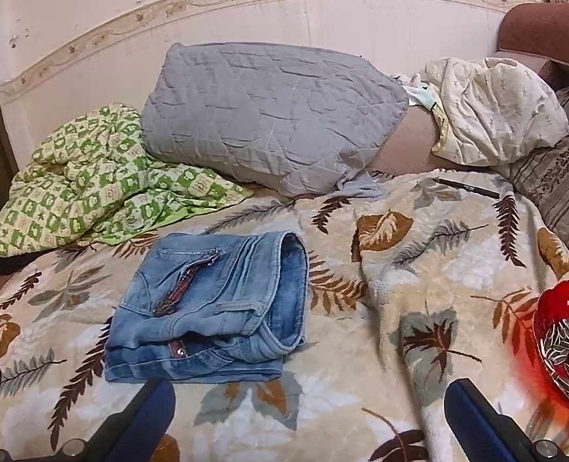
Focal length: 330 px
Query: Estimate the extra distance from the camera to the point at <269, 57> compared with the point at <210, 296>. (Unit: centimeters)
Result: 32.7 centimeters
Query: Tell me how far into the scene the point at <174, 200> sits, measured from the camera. (Unit: centimeters)
Result: 67.7 centimeters
Query: From where this photo was taken, how far away is the dark pen at <465, 187>? (Unit: centimeters)
Result: 62.9 centimeters
Query: What's the distance from my viewpoint to the point at <150, 135>? (Unit: centimeters)
Result: 71.5 centimeters
Query: The point at <277, 104> and the point at <339, 252>: which is further from the camera?
Result: the point at <277, 104>
Query: Could you estimate how far the point at <251, 195> is from the camera? (Unit: centimeters)
Result: 70.8 centimeters
Query: Tell me how far it is between the point at <339, 252> and the dark pen at <465, 187>. (Unit: centimeters)
Result: 36.7 centimeters
